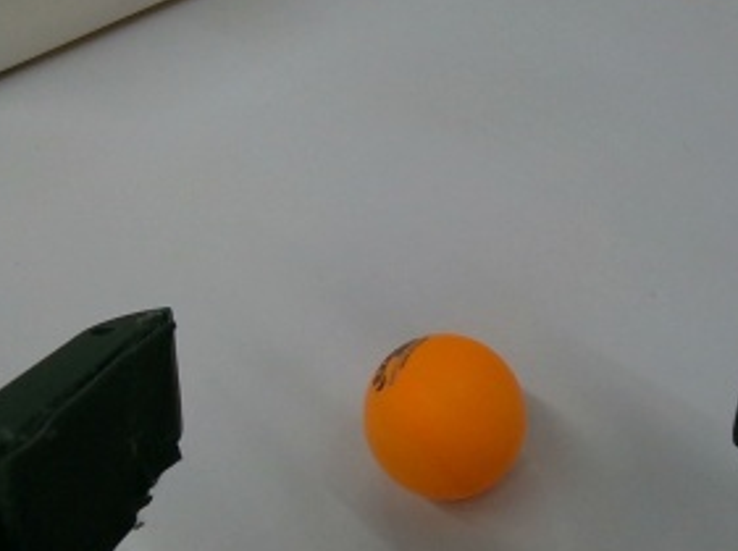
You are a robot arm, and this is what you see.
the ball how wide
Round it. Tell me briefly.
=> Approximately 4 cm.
please estimate depth for the ball
Round it. Tell me briefly.
=> Looks like 13 cm.
